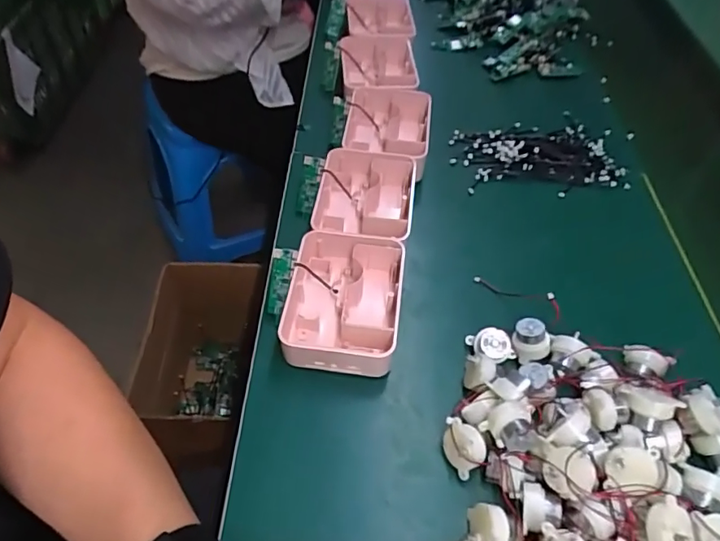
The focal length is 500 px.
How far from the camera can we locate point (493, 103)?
2.462 ft

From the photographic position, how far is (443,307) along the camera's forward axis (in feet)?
1.621

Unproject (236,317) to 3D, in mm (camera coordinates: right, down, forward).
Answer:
(-278, 106, 1125)

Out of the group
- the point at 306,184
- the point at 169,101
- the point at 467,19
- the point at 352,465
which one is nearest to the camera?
the point at 352,465

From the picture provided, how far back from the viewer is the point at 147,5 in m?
0.797

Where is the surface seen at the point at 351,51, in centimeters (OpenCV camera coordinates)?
(-1.2, -31.3, 71.3)

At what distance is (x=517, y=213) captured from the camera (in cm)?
57.0

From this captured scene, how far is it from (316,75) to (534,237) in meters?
0.371

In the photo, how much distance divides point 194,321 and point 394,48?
75.7 centimetres

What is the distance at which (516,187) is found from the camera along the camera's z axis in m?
0.593

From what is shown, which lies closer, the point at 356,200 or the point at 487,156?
the point at 356,200

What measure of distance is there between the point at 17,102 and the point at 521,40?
4.422 feet

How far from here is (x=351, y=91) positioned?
2.038 ft

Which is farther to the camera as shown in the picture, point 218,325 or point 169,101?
point 218,325

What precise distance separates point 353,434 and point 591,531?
0.595 ft

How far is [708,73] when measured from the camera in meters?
0.966

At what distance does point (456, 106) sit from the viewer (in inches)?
29.43

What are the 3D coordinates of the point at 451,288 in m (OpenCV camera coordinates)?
(0.092, 0.018, 0.507)

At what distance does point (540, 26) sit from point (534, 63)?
68 mm

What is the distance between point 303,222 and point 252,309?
580mm

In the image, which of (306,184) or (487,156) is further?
(487,156)

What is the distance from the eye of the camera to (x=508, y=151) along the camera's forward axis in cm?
60.7

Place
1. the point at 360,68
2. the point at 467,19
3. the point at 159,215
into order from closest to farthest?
the point at 360,68, the point at 467,19, the point at 159,215
